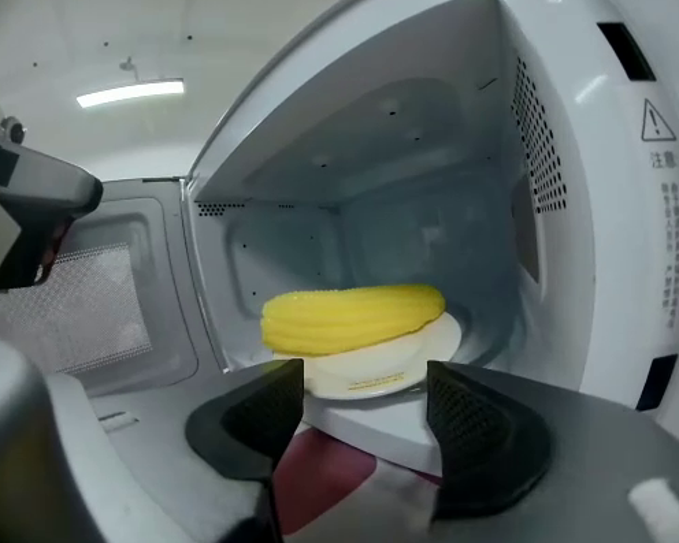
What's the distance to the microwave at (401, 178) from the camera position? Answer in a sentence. I'd estimate 26.2cm.
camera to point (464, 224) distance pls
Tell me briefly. Close to 24.6cm.
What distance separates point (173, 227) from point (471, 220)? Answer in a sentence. It comes to 35.9cm.
